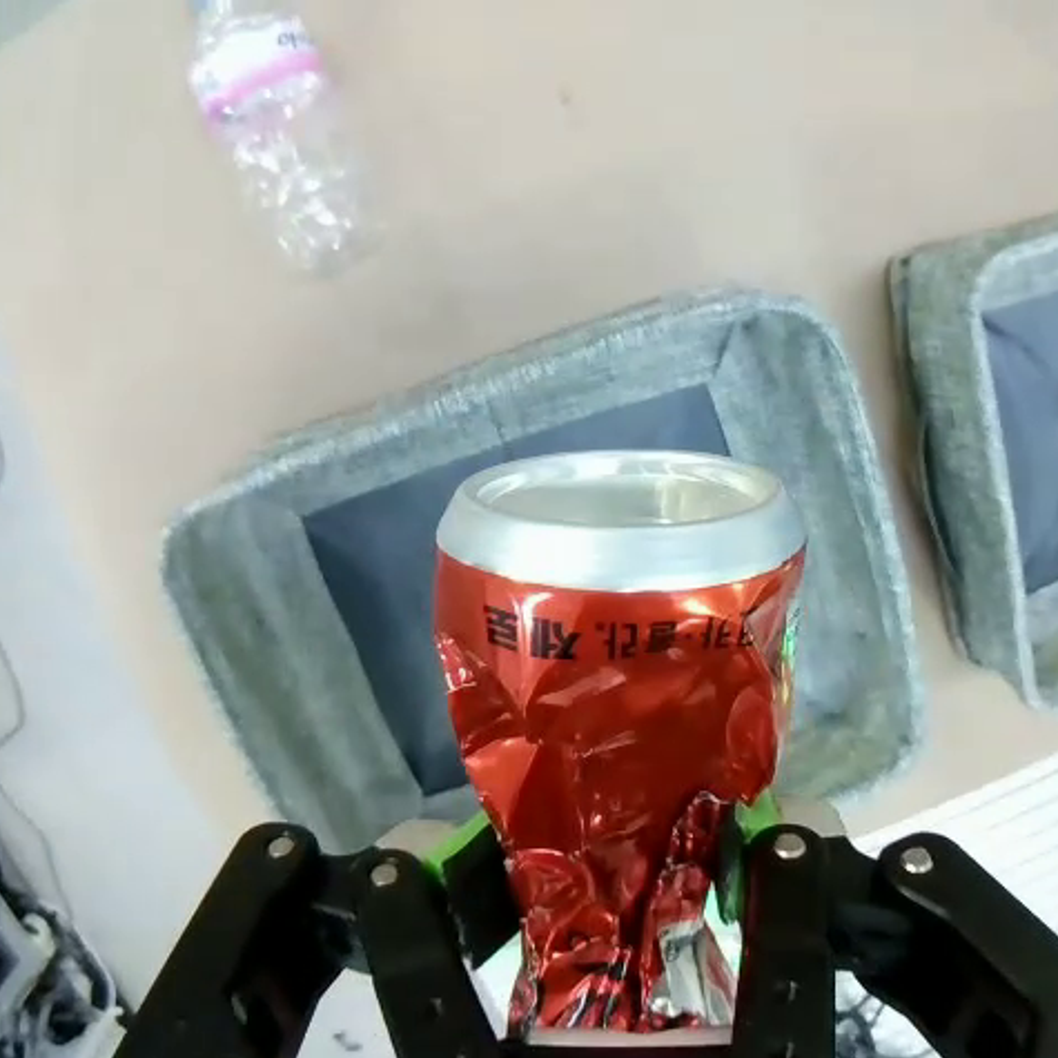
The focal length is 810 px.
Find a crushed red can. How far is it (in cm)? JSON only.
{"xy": [618, 589], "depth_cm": 9.9}
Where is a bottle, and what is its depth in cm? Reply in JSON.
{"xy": [261, 87], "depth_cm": 28.1}
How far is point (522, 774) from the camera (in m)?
0.108
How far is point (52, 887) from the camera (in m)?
1.492
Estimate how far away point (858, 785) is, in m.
0.341
